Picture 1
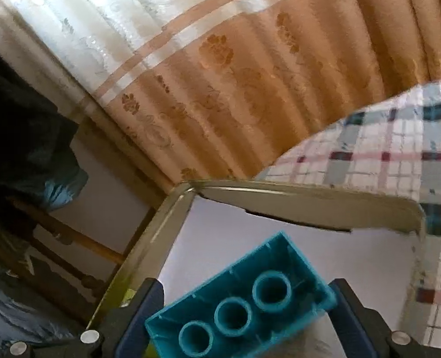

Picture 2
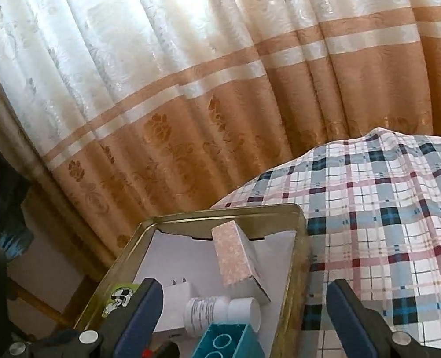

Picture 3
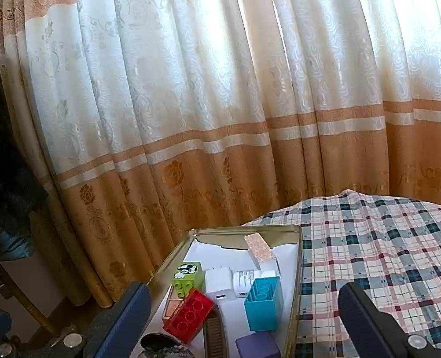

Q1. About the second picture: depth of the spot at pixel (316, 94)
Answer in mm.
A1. 505 mm

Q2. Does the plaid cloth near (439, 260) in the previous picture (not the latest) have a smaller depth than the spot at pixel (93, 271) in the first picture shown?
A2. Yes

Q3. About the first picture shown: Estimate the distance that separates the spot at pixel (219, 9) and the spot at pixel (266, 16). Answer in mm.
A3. 163 mm

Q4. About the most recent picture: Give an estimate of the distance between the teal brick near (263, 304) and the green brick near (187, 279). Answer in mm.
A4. 115 mm

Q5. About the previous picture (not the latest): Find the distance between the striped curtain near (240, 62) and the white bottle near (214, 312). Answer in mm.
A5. 481 mm

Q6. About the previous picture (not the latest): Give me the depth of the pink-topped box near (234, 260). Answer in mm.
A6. 213 mm

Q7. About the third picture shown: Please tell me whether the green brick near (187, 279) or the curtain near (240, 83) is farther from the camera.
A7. The curtain

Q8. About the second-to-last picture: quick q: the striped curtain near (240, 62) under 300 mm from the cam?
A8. No

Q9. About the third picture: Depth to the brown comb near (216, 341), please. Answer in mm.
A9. 256 mm

